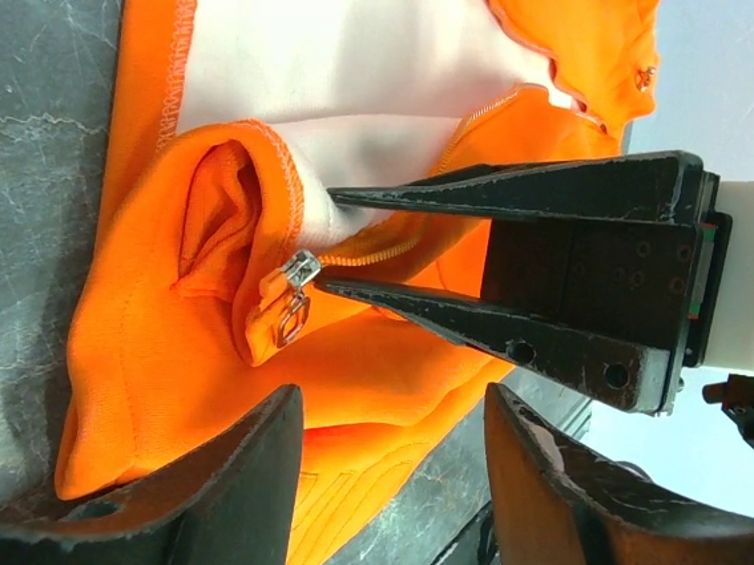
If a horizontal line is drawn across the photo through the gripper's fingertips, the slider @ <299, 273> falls above it.
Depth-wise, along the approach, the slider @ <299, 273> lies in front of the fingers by 51 mm.
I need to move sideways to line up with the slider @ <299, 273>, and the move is 30 mm to the left.
